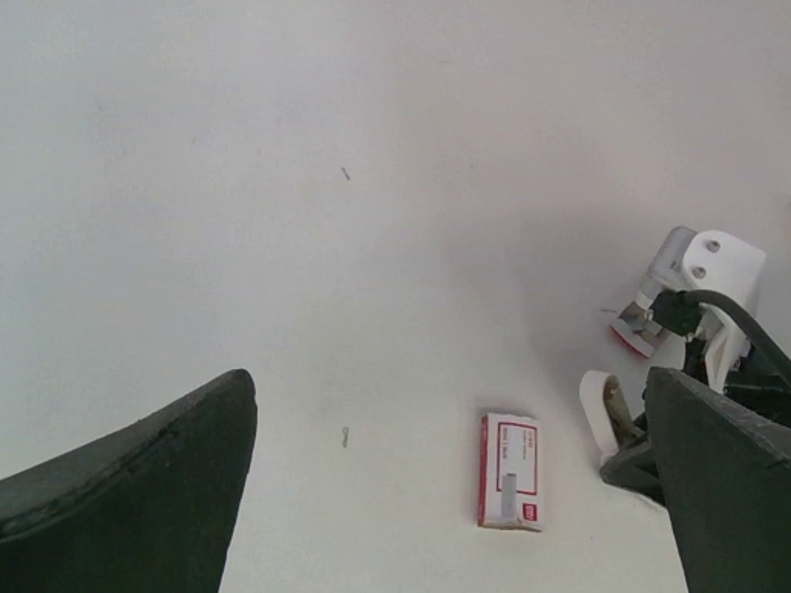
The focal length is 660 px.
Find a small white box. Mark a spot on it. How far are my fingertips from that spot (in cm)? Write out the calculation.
Where the fingertips would meet: at (451, 382), depth ≈ 14.9 cm
Small white box: at (511, 431), depth ≈ 40.9 cm
Forward = object depth - fingertip depth = 40.9 - 14.9 = 26.0 cm
Right of the fingertips ≈ 3.3 cm
Down from the fingertips ≈ 6.0 cm
Distance = sqrt(forward^2 + right^2 + down^2) = sqrt(26.0^2 + 3.3^2 + 6.0^2) = 26.9 cm
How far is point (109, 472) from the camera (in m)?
0.087
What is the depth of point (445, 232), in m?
0.488
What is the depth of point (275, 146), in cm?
49.2
